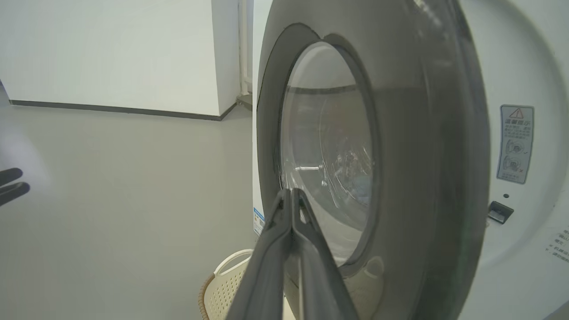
Pick the nearer of the basket at (222,284) and the warning label at (516,144).
The warning label.
Which is the more distant of the spot at pixel (181,195) and the spot at pixel (64,282)?
The spot at pixel (181,195).
Tell me which of the spot at pixel (512,96) and the spot at pixel (117,292) sits nearer to the lens.
The spot at pixel (512,96).
So how far away from us is the spot at pixel (236,222) in this picture?
761 mm.
Give me the range from the camera to the spot at pixel (502,266).
221 mm.
From where this photo was taken, how far away is the spot at pixel (514,25)?
171 mm.
